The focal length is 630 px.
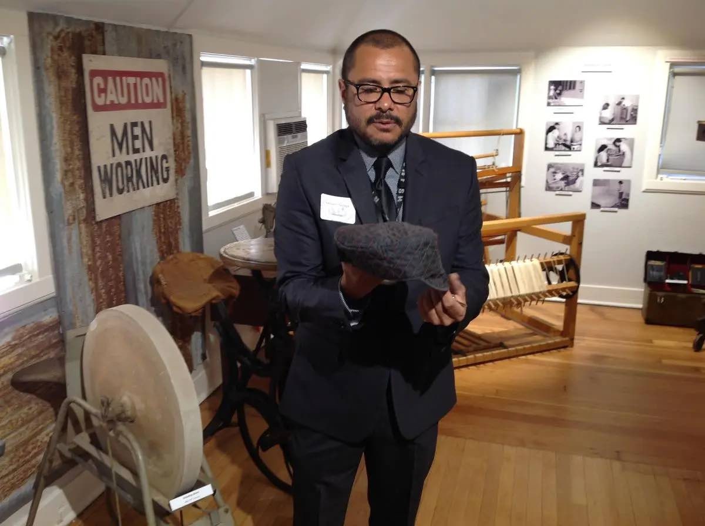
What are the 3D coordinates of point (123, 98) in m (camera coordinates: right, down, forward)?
(-0.86, -0.62, 2.35)

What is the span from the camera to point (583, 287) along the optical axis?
4.66m

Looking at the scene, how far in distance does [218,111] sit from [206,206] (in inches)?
23.8

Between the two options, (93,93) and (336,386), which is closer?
(336,386)

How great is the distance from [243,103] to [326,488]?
8.61 feet

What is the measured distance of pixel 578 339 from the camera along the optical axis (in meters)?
4.01

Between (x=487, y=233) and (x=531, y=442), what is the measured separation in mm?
1189

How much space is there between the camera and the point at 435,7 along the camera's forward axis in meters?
4.30

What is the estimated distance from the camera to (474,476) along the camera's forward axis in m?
2.52

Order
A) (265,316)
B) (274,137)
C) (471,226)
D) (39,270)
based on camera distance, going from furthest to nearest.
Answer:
(274,137) → (265,316) → (39,270) → (471,226)

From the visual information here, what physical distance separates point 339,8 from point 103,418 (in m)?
3.26

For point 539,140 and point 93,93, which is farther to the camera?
point 539,140

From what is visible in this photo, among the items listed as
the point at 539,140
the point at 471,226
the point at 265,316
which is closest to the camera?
the point at 471,226

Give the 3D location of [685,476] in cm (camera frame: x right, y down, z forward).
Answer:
(135, 86, 254)

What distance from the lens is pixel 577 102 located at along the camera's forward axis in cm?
436

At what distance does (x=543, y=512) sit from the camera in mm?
2301

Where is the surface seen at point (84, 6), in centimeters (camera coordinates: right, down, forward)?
(-88, -84, 206)

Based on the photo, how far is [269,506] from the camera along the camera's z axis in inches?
91.4

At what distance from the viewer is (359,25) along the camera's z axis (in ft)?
14.6

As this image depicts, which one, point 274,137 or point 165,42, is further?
point 274,137

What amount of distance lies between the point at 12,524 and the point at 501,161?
3.89 meters

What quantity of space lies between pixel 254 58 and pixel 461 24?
1.65m

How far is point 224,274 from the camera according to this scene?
270cm
